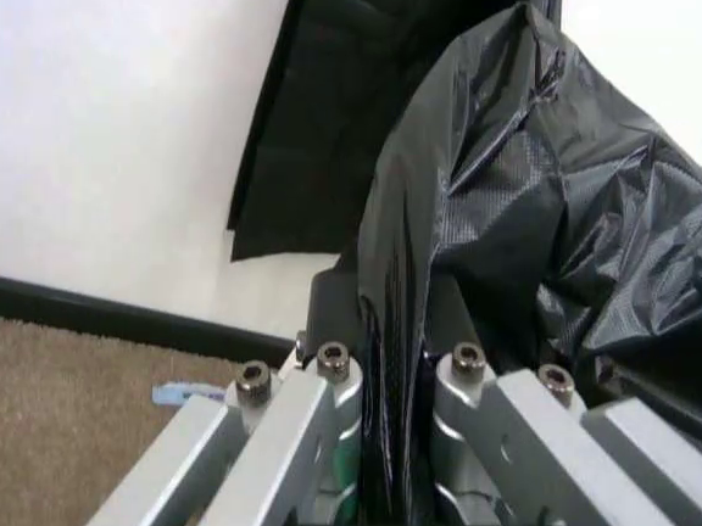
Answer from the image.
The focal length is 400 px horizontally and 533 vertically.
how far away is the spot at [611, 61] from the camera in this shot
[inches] 17.5
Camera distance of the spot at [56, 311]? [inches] 18.6
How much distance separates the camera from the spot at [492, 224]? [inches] 5.1
